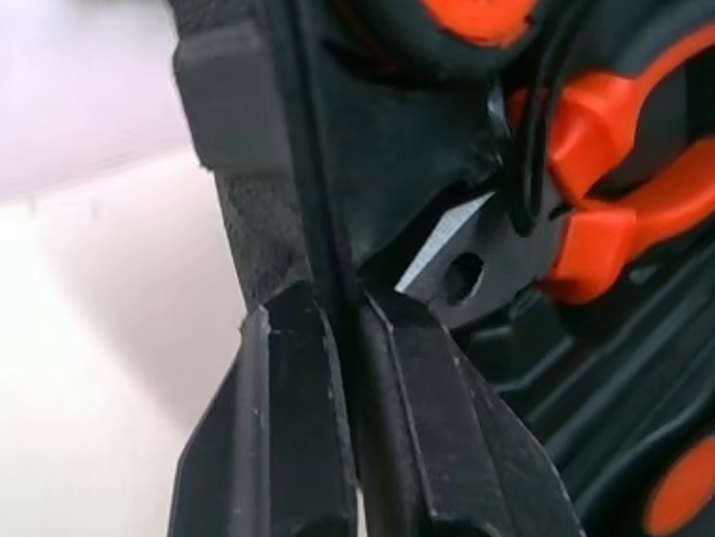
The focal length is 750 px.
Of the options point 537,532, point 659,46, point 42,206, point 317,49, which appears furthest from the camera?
point 42,206

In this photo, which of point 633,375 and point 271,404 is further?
point 633,375

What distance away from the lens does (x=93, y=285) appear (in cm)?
20.3

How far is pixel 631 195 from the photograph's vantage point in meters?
0.159

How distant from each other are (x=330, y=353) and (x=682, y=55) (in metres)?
0.108

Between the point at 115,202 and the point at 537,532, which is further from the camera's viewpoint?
the point at 115,202

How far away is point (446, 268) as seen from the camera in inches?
4.67

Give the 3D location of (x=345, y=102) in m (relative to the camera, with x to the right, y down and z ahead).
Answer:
(-0.002, -0.022, 0.100)

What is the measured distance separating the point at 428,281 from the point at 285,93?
0.039 meters

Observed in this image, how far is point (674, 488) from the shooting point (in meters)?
0.137

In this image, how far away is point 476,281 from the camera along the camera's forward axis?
126mm

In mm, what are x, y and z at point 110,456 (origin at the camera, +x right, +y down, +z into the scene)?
(-54, 41, 159)

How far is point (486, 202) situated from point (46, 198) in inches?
6.56

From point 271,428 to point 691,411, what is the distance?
114 mm

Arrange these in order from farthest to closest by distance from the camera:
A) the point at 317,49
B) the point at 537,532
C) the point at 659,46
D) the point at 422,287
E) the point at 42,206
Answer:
the point at 42,206, the point at 659,46, the point at 422,287, the point at 317,49, the point at 537,532

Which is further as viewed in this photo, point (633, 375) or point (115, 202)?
point (115, 202)

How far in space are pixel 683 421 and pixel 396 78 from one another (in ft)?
0.305

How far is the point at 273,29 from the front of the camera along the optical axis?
85mm

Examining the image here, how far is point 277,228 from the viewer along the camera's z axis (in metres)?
0.098

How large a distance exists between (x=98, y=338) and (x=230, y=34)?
12.2 cm

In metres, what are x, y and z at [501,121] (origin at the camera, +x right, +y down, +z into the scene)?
(0.023, -0.024, 0.127)

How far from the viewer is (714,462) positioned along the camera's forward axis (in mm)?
140

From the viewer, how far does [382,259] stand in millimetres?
112
